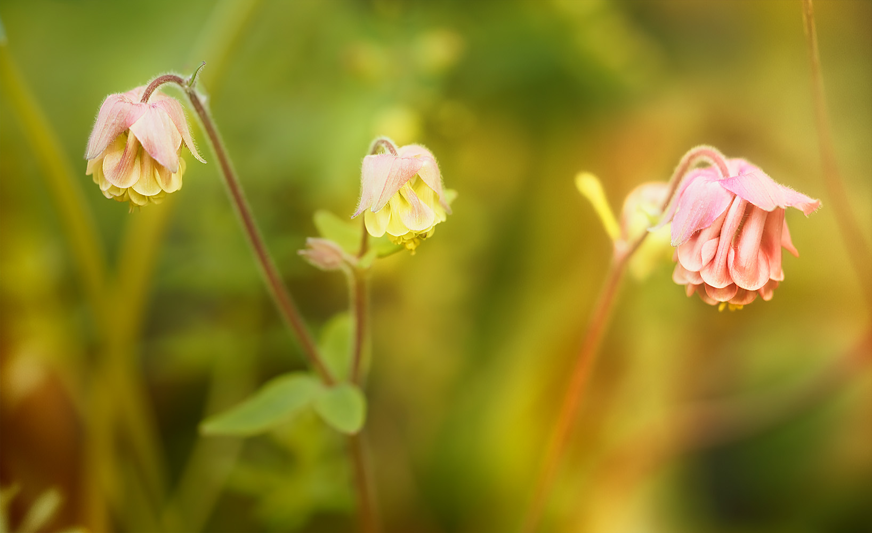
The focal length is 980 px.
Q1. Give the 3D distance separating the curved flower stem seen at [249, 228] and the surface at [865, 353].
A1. 225 millimetres

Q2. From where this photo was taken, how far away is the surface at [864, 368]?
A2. 347 millimetres

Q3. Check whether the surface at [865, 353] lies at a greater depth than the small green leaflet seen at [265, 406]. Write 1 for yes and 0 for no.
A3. 1

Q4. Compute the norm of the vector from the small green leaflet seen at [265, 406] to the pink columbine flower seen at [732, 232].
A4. 128 millimetres

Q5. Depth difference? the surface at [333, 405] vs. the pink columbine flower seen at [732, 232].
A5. 39 millimetres

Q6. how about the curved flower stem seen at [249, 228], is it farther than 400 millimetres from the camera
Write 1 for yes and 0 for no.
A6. 0

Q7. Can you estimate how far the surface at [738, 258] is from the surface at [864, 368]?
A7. 161 millimetres

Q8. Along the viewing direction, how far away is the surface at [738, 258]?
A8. 216 millimetres

